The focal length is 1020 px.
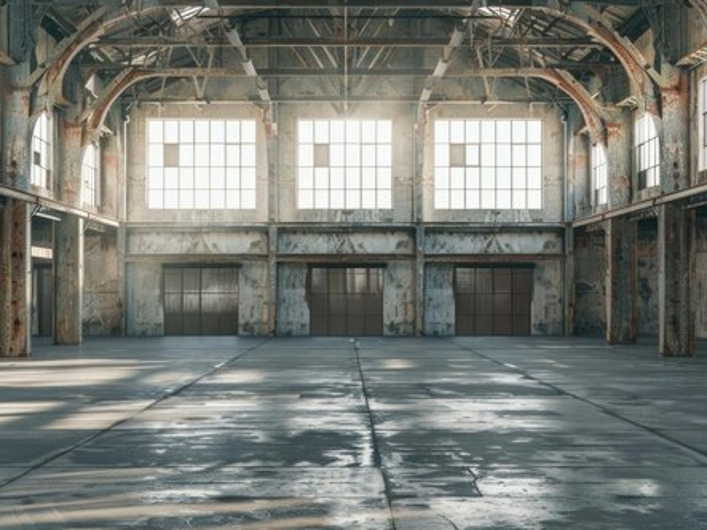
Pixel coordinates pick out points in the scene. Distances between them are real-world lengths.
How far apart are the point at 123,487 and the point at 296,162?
29.8m

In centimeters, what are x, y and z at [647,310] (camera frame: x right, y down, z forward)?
(1063, 164, 3706)

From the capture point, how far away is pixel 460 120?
37187mm

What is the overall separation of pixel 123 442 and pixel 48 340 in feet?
78.5

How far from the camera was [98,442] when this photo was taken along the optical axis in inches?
398

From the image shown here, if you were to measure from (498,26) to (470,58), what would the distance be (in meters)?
2.44

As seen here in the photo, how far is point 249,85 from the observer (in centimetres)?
3664

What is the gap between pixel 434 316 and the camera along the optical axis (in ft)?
122

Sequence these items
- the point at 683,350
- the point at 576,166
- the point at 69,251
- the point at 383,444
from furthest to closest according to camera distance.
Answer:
the point at 576,166
the point at 69,251
the point at 683,350
the point at 383,444

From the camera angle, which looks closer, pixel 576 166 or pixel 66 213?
pixel 66 213

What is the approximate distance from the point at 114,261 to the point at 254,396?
23.3 meters

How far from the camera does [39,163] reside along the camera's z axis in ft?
99.5

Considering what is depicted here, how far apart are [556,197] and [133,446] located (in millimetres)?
29326

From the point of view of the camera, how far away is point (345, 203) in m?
37.2

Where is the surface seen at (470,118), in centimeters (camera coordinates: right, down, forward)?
(425, -533, 3719)

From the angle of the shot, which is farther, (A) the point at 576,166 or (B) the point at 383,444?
(A) the point at 576,166

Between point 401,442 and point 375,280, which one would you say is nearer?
point 401,442

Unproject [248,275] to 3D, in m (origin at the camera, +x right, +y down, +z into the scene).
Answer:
(-3.82, 0.38, 36.98)

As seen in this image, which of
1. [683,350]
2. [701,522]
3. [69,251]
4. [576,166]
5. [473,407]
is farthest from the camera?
[576,166]

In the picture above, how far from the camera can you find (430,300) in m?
37.1

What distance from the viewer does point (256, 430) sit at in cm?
1109

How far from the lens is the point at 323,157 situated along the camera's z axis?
37.2m

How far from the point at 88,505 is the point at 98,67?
84.6ft
